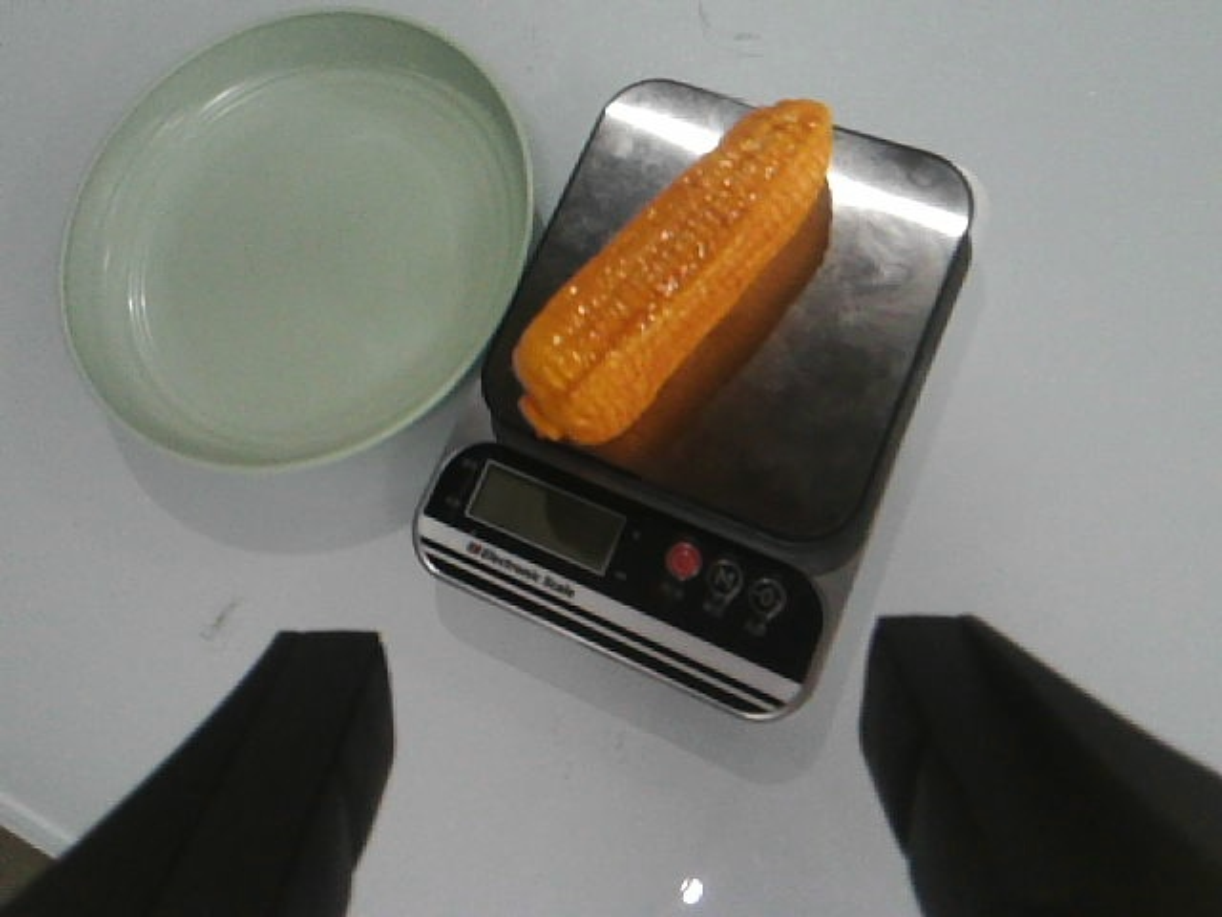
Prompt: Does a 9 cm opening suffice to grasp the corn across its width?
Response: Yes

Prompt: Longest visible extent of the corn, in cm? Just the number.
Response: 13.8

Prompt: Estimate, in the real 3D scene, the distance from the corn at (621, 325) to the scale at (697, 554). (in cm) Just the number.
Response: 8.3

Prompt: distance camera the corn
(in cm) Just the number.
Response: 28.5

